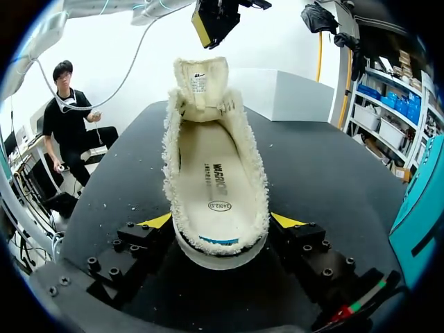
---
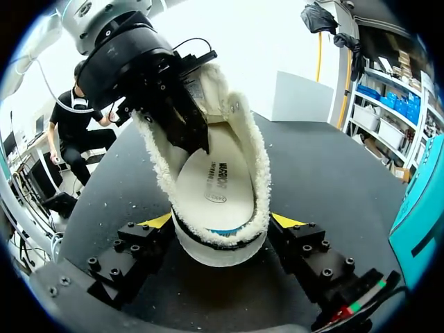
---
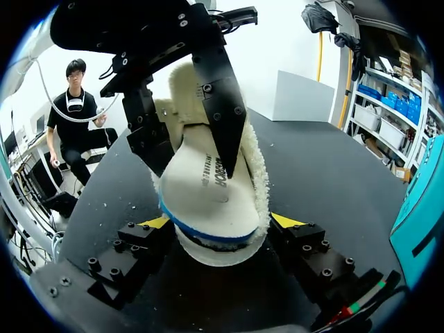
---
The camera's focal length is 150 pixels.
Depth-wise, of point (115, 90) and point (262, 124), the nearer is point (115, 90).
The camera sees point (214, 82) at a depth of 8.0 centimeters.
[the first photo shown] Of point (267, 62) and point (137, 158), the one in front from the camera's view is point (137, 158).
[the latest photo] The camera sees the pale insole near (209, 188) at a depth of 9.1 centimeters.
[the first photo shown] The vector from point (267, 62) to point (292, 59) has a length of 32.8 centimeters.
